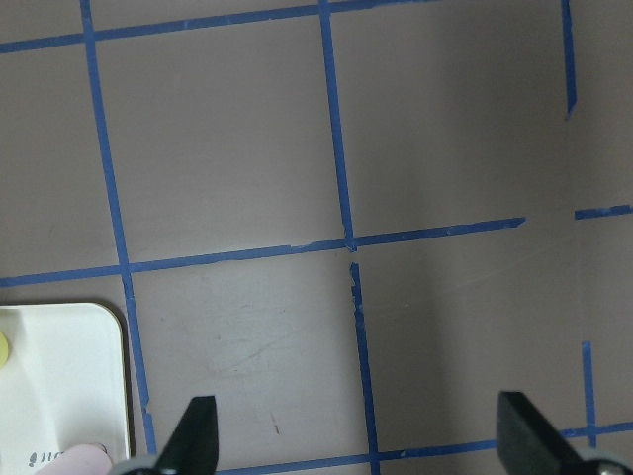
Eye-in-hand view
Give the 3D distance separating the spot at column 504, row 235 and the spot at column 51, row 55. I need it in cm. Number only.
50.5
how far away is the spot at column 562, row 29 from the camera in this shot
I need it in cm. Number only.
46.8
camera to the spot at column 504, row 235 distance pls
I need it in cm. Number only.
48.5
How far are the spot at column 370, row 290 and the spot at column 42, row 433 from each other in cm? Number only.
39.0
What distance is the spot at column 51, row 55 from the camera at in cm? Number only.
46.7
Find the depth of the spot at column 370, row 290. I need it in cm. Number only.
49.0
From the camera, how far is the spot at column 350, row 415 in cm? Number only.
50.1
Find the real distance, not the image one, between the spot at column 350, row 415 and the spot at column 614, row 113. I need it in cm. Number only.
42.4
